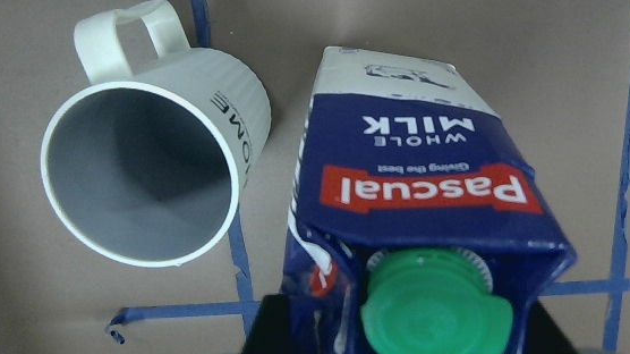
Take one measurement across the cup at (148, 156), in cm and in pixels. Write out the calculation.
True span ≈ 12.2 cm
Edge pixels: (118, 261), (184, 35)
Apparent span = sqrt((184 - 118)^2 + (261 - 35)^2) = 235 px
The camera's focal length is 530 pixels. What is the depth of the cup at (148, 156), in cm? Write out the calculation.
Distance from the camera = focal length * true span / apparent span = 530 * 12.2 / 235 = 27.5 cm
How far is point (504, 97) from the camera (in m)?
0.307
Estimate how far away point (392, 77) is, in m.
0.223
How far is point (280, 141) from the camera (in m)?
0.316
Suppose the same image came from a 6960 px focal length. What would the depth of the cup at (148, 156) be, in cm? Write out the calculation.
Distance from the camera = focal length * true span / apparent span = 6960 * 12.2 / 235 = 361.3 cm
